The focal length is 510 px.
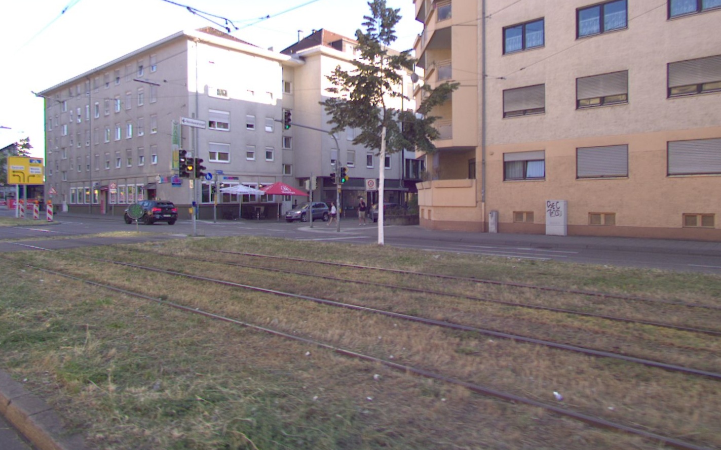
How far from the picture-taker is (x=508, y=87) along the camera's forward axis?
22095mm

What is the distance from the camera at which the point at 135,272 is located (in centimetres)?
984

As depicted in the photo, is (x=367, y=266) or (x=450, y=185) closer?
(x=367, y=266)

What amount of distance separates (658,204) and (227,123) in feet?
116

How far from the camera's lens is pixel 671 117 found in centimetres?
1775

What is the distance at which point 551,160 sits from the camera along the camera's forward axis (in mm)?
20836

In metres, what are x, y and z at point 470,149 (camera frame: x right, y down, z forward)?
(5.70, -3.80, 25.76)

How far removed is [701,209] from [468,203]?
9.29 m

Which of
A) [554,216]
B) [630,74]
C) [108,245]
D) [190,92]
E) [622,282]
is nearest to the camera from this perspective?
[622,282]

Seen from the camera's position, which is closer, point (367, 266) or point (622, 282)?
point (622, 282)

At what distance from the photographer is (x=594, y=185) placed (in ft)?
64.8

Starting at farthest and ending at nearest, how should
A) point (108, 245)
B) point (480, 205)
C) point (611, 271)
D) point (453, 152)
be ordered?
point (453, 152), point (480, 205), point (108, 245), point (611, 271)

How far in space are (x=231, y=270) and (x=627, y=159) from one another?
15.8 meters

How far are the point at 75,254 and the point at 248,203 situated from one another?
3302 cm

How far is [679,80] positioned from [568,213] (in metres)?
6.13

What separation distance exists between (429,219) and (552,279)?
17.9 meters

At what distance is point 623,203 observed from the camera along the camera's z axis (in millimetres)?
19028

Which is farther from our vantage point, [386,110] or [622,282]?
[386,110]

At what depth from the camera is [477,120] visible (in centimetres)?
2312

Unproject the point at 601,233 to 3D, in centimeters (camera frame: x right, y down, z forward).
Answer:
(943, 30, 1967)

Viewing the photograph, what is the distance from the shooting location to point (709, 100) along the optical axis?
55.6 feet

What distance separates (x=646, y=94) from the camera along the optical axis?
18271mm

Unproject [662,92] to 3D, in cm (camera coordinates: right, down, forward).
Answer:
(1096, -467, 1792)
